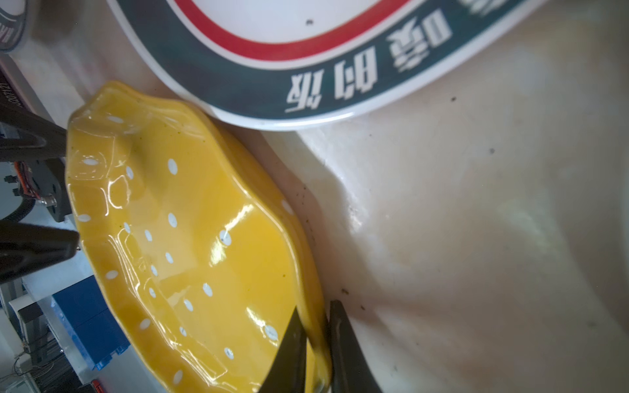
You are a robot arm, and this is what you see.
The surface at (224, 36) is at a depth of 79 millimetres.
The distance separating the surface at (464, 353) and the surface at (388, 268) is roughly 38 millimetres.
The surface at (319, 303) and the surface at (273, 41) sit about 87 millimetres from each other.
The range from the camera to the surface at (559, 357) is 65 millimetres.
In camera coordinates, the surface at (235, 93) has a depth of 76 millimetres.
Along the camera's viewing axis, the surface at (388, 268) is 83 millimetres out.
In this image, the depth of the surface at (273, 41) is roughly 72 millimetres.
